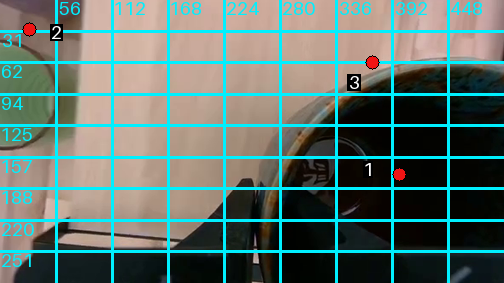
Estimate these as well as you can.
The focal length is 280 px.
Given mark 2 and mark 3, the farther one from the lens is mark 2.
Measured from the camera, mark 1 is 16.2 centimeters away.
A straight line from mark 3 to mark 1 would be 7.4 centimeters long.
